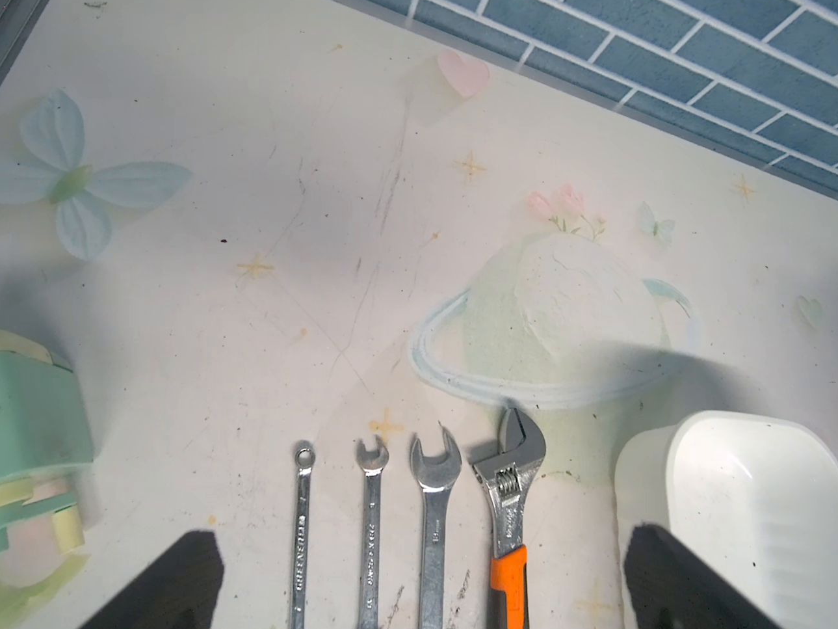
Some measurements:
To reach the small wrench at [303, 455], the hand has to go left.
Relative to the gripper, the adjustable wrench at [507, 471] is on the right.
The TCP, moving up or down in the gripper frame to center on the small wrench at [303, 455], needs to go 127 mm down.
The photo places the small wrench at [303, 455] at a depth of 276 mm.
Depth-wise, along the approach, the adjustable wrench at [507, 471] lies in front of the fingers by 150 mm.
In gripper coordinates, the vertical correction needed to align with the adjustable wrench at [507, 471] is 154 mm down.
